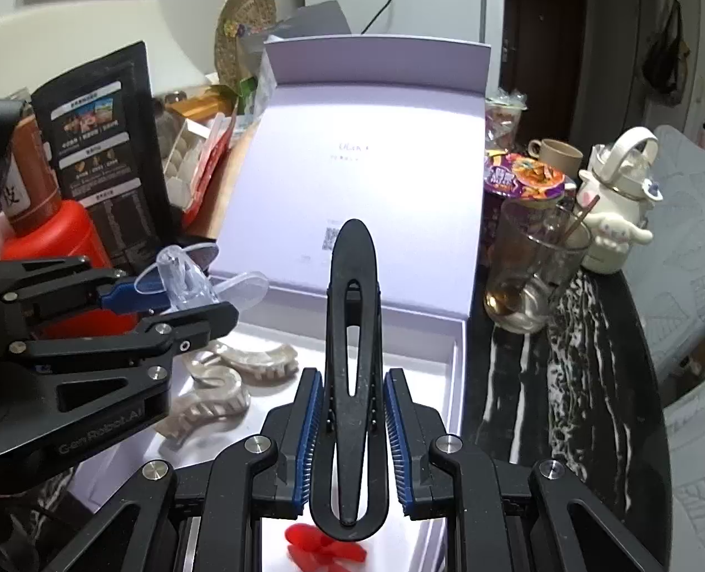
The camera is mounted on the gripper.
Of the small red clip located at (324, 551) and the long black hair clip located at (352, 353), the one sitting further away is the small red clip.
When the dark marbled table located at (583, 381) and the point at (610, 113) are compared by camera distance, the farther is the point at (610, 113).
The vector from the noodle cup located at (524, 181) to the small red clip located at (324, 551) has a length of 370 mm.
Seen from the camera, the point at (251, 69) lies at a depth of 462 mm.
The white kettle toy located at (619, 203) sits 294 mm from the camera.
Measured from the camera, the noodle cup located at (524, 181) sits behind the point at (116, 312) by 183 mm.
From the lens, the point at (174, 74) is about 389 mm away.
The camera is separated from the point at (497, 13) by 564 mm.
